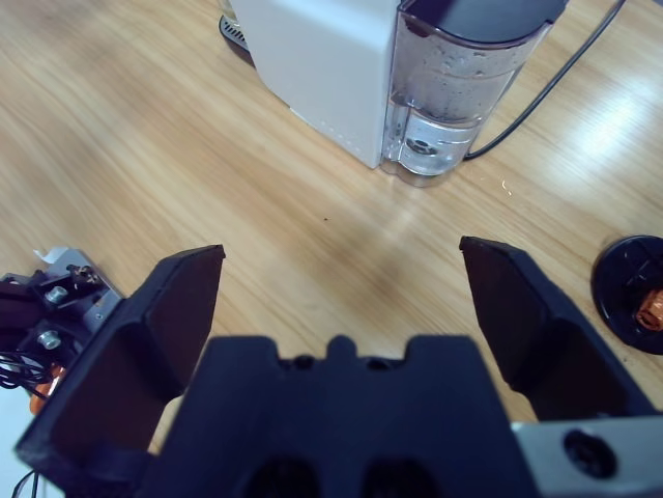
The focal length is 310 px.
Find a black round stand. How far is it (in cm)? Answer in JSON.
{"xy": [633, 293], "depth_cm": 27.2}
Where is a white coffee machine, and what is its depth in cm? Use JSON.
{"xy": [320, 61], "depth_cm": 24.3}
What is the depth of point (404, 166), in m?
0.303
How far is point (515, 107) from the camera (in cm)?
33.7
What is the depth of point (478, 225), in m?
0.310
